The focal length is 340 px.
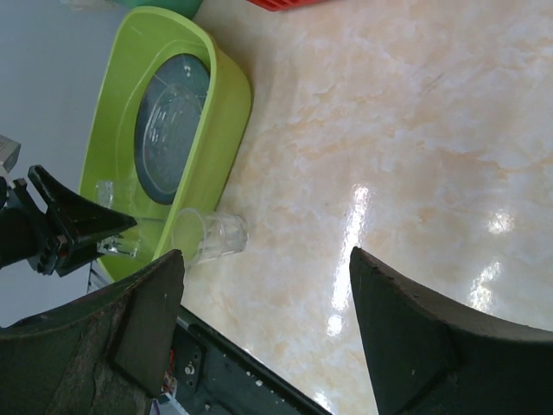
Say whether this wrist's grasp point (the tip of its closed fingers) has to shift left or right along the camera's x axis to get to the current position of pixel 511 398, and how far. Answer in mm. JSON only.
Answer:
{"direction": "right", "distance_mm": 42}

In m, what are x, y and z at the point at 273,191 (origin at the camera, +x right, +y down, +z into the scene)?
(-0.003, -0.021, 0.384)

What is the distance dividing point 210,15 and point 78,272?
0.568 m

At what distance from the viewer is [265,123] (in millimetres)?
396

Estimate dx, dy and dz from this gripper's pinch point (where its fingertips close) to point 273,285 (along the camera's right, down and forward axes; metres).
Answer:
(0.000, 0.064, 0.231)

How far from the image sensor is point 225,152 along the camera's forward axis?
0.397 m

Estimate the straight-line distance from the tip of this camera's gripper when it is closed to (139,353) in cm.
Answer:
6.7

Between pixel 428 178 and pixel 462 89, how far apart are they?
72 millimetres

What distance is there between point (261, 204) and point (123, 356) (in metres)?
0.313

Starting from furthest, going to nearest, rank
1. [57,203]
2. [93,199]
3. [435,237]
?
[93,199], [57,203], [435,237]

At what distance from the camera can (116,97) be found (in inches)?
20.87

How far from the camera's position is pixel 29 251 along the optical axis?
0.349 m

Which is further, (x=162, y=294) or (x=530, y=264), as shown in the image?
(x=530, y=264)

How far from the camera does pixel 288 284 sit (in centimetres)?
36.7

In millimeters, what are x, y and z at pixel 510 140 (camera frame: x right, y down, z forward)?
(166, -50, 238)

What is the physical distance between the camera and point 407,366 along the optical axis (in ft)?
0.285

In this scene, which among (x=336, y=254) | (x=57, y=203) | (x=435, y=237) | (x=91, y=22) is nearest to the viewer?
(x=435, y=237)

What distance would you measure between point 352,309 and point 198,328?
0.812ft

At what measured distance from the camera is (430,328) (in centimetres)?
7.5

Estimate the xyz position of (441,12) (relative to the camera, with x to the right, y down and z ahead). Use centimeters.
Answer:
(13.4, -16.0, 27.1)

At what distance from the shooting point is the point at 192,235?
0.417 meters

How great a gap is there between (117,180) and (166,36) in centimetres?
25.5

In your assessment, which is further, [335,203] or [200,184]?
[200,184]

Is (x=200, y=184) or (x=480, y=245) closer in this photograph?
(x=480, y=245)

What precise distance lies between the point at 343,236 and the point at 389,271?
0.208 metres

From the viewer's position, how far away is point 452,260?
10.25 inches

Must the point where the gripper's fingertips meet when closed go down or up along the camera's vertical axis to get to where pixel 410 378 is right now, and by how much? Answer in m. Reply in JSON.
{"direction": "down", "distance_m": 0.022}
